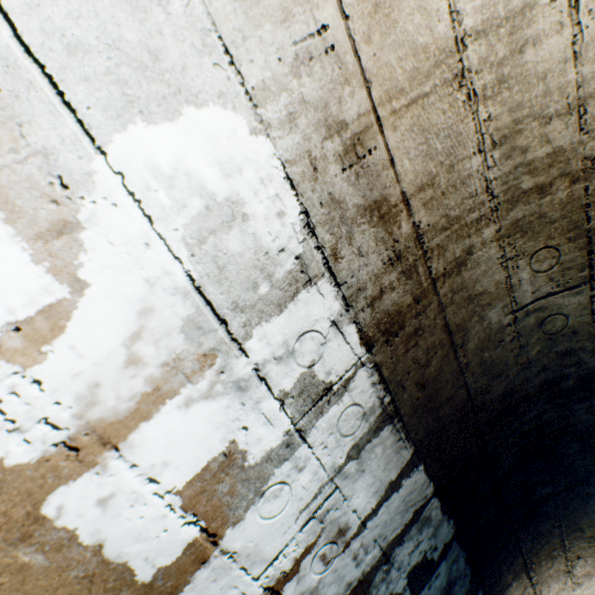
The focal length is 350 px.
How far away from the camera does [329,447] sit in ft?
3.73

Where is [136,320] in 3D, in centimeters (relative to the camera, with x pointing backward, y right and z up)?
(-75, -34, -4)

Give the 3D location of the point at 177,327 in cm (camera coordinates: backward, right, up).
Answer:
(-80, -27, -7)

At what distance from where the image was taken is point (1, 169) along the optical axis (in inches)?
23.2

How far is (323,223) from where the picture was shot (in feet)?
3.12

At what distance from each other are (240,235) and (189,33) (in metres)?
0.42

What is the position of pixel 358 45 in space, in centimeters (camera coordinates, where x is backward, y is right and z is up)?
(-87, 16, 65)

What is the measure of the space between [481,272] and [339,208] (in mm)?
687

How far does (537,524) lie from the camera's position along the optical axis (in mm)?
2166

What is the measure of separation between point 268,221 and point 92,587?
910mm

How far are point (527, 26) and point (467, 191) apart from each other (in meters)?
0.47

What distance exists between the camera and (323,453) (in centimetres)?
113

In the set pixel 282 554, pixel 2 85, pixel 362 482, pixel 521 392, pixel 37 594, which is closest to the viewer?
pixel 2 85

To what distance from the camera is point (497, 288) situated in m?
1.35

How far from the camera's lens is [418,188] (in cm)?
108

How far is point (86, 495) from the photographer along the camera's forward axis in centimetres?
78

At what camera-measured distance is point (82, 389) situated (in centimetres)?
73

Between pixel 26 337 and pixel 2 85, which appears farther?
pixel 26 337

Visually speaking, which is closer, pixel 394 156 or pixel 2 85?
pixel 2 85

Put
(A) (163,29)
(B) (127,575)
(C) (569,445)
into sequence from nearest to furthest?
(A) (163,29) < (B) (127,575) < (C) (569,445)

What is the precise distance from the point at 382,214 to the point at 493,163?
0.45 m

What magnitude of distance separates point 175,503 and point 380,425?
692 mm

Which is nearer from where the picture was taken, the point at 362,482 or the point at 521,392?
the point at 362,482
